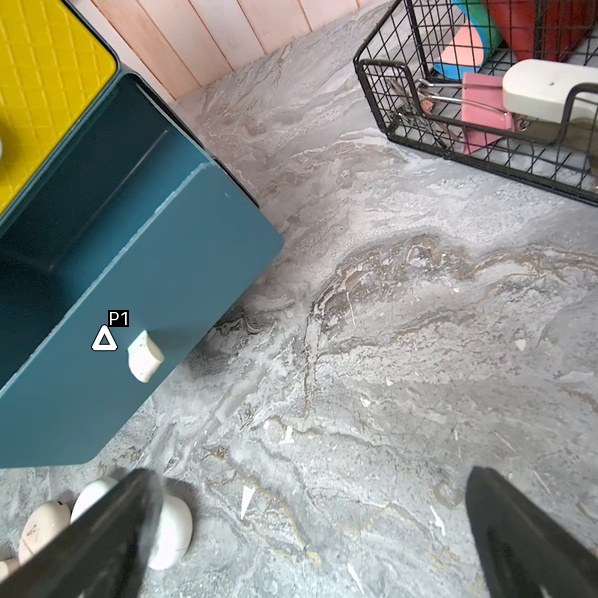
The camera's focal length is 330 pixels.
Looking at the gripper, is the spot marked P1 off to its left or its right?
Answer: Left.
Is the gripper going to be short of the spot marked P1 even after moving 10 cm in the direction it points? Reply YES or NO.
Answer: NO.
